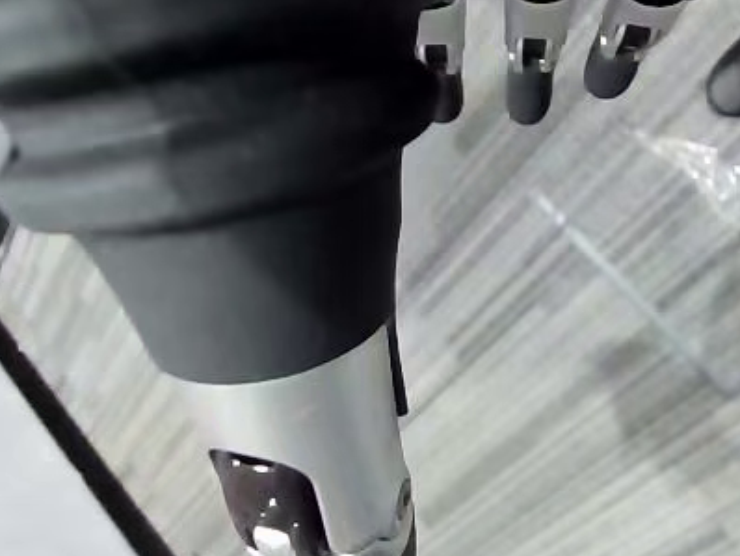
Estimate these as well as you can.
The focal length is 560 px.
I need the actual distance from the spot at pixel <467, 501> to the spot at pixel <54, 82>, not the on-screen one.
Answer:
about 795 mm
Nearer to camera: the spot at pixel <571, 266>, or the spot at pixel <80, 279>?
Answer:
the spot at pixel <571, 266>
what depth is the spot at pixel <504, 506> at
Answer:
about 734 mm
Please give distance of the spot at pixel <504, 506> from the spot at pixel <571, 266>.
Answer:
about 336 mm
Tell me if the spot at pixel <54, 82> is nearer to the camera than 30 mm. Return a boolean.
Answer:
false
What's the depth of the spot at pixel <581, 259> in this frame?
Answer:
about 612 mm
